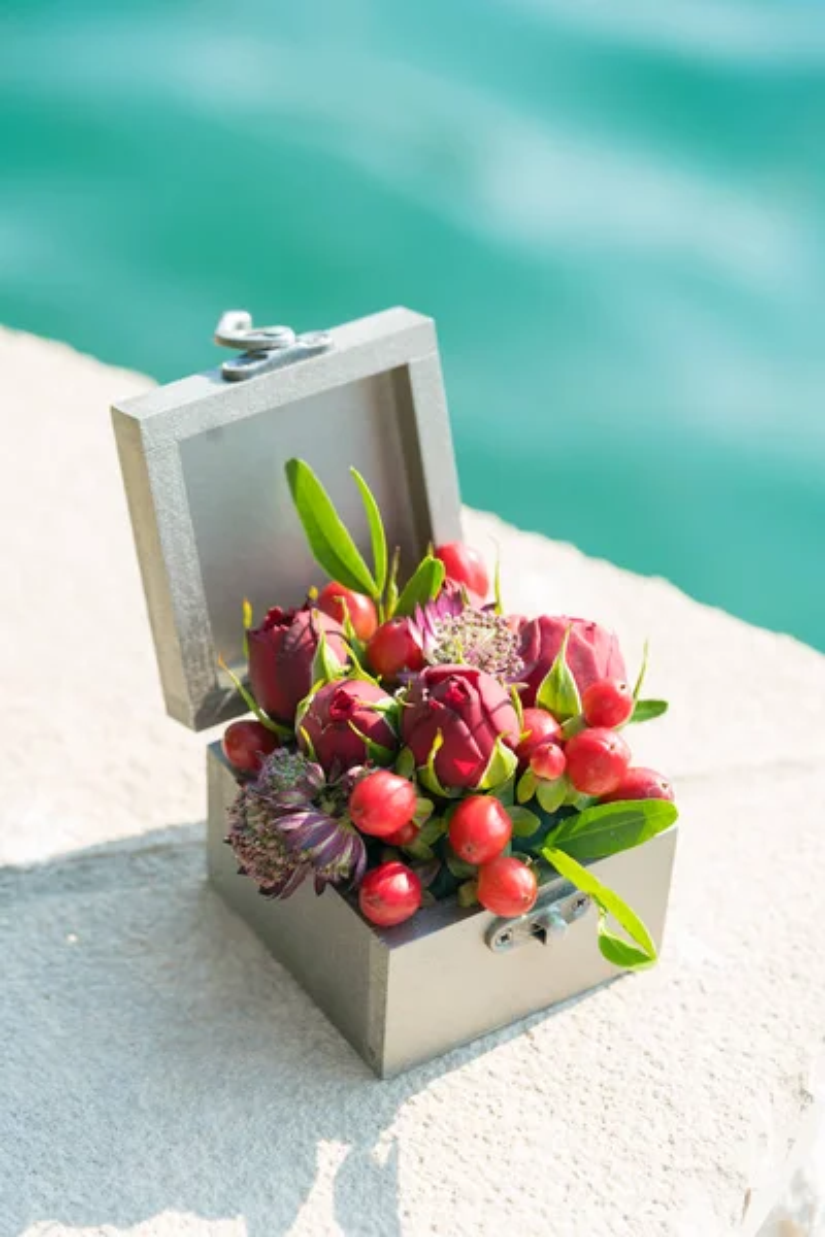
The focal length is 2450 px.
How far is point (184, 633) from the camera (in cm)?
61.3
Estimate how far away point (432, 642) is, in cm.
58.0
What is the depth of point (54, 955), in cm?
61.4
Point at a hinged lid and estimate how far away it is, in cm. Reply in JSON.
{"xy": [248, 495], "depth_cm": 62.8}
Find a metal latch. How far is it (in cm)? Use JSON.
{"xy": [265, 345], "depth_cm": 61.2}
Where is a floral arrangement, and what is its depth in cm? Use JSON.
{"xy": [436, 741], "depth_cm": 54.4}
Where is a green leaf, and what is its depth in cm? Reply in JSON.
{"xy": [326, 530], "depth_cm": 61.7}
